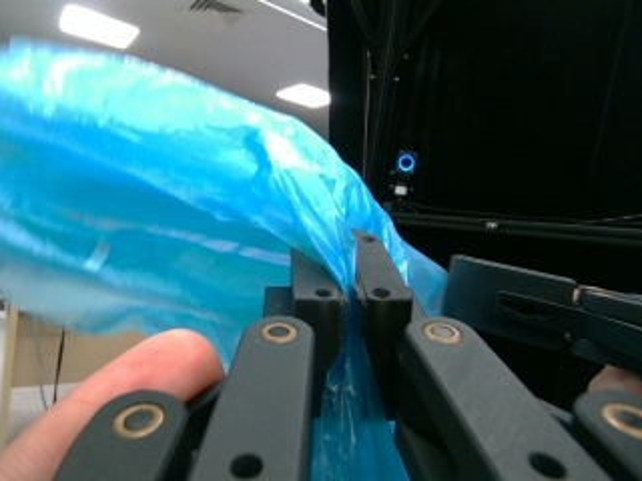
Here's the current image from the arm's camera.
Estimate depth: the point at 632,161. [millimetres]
About 1068 mm from the camera.
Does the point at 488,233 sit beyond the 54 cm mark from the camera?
yes
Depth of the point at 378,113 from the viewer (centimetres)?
The camera is 161.6 cm from the point at 378,113.
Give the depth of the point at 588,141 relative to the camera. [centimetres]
Around 114.6 cm.
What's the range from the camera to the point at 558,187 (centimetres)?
The camera is 119.7 cm from the point at 558,187.
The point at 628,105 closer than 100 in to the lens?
yes
